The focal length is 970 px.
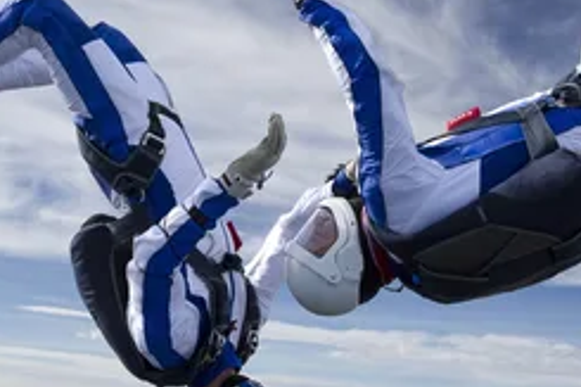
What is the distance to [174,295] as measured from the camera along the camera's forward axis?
535 cm

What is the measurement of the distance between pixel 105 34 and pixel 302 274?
185 centimetres

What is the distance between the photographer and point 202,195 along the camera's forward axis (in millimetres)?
4735

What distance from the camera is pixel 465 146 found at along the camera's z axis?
5437mm

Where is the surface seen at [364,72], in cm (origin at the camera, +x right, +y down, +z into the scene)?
(37, -61, 490)

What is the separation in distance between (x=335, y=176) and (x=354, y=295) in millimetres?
765

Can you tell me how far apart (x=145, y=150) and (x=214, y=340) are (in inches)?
45.7

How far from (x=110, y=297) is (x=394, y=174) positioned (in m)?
1.71

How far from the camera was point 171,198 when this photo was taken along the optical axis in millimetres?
5658

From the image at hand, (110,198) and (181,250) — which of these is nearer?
(181,250)

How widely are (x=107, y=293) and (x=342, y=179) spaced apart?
1497mm

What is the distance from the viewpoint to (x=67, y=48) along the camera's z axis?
5335 mm

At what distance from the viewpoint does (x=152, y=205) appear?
5.66 m

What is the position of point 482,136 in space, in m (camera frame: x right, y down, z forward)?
(1.08, -0.32, 5.45)

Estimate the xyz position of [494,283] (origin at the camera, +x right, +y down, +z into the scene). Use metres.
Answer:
(1.15, 0.51, 5.45)

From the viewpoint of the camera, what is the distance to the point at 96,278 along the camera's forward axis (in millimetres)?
5382

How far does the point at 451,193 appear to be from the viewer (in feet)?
17.2

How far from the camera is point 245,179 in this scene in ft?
14.4

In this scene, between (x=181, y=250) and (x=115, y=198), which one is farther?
(x=115, y=198)

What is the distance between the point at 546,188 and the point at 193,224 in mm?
1895
